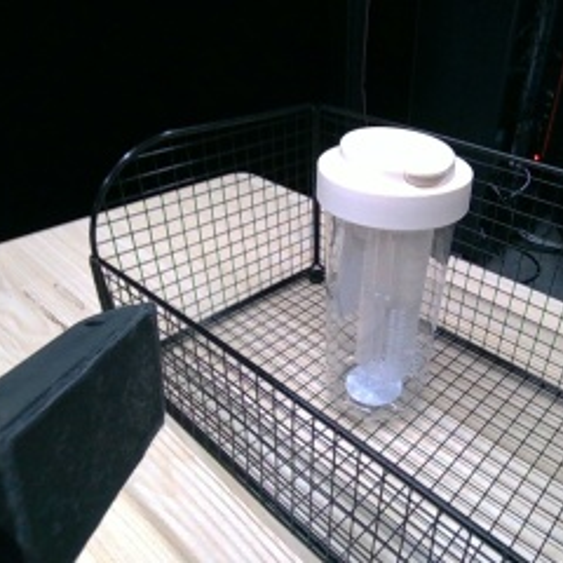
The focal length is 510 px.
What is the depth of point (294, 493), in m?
0.298
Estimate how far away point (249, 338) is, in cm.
41.8
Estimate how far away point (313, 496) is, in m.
0.299
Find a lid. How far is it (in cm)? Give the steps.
Location: (395, 179)
Opposite edges: (317, 178), (470, 178)
Size in the image = 470 − 317 = 153 px
Physical size ≈ 8.1 cm
Distance from the camera = focal length × physical size / size in the image = 510 × 8.1 / 153 = 27.0 cm
